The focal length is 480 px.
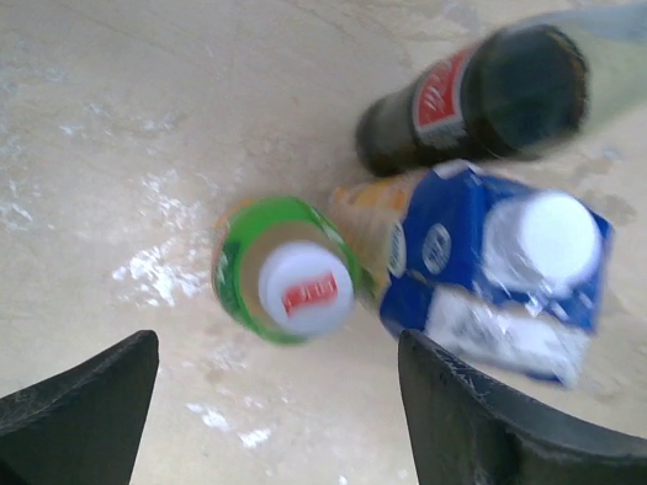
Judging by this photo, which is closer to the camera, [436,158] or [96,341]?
[436,158]

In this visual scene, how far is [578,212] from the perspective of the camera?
153 millimetres

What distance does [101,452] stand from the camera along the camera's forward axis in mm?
101

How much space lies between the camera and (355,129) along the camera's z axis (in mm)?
378

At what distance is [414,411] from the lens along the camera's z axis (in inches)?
4.97

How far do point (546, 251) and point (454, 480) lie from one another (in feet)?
0.278

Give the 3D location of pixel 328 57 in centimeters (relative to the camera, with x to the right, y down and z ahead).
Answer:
(0.3, -14.1, 36.9)

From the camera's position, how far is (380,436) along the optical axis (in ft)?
1.331

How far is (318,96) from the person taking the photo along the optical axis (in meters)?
0.370

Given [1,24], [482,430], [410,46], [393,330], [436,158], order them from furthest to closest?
1. [410,46]
2. [1,24]
3. [436,158]
4. [393,330]
5. [482,430]

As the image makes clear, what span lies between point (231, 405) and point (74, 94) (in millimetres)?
260

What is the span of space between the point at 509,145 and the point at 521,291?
2.94 inches

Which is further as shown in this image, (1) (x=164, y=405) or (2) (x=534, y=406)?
(1) (x=164, y=405)

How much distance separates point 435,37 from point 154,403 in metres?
0.362

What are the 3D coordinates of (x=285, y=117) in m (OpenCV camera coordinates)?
(-0.029, -0.095, 0.366)

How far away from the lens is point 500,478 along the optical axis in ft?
0.243

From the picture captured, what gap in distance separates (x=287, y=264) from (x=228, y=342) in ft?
0.776

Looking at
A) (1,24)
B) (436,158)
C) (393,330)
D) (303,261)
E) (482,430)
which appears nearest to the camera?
(482,430)

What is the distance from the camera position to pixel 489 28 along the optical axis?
39.5 cm

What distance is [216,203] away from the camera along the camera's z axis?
36.1 cm

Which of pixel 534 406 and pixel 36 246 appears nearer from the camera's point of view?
pixel 534 406

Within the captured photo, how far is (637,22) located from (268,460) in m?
0.370

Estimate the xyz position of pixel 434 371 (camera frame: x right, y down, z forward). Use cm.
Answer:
(2.5, 3.0, 11.0)
